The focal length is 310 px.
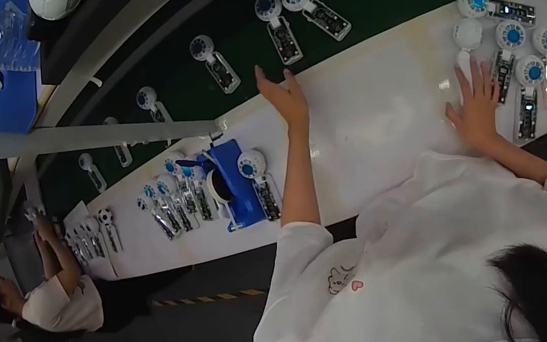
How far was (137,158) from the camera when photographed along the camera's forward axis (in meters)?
0.939

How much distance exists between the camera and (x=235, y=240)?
0.804 metres

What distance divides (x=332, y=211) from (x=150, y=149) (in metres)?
0.576

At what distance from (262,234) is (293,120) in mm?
346

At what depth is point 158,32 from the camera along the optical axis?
0.809m

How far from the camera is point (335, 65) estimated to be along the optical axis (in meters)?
0.619

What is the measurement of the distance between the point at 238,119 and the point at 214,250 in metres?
0.369

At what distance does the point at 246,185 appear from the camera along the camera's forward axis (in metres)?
0.707

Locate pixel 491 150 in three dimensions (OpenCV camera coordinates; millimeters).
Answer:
(367, -25, 436)

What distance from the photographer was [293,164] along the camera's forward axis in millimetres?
541

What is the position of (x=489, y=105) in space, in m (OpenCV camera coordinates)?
(0.376, -0.109, 0.442)

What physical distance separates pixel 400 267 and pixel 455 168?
0.277 metres

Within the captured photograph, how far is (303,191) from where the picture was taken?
523 millimetres

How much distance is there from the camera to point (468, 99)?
1.497 ft

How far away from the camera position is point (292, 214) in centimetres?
49.9

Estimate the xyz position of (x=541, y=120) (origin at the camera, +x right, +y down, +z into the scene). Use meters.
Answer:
(0.505, -0.081, 0.425)
